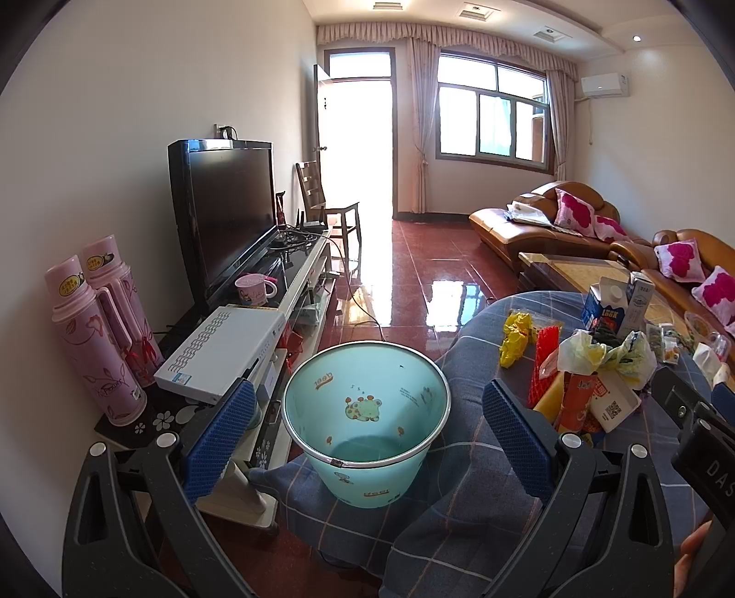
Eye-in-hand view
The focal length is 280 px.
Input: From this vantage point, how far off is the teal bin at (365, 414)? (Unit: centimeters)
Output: 51.4 cm
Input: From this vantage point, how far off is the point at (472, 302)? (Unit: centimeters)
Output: 181.7 cm
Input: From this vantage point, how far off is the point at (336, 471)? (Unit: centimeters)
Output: 29.3 cm
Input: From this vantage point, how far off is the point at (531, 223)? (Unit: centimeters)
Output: 205.7 cm
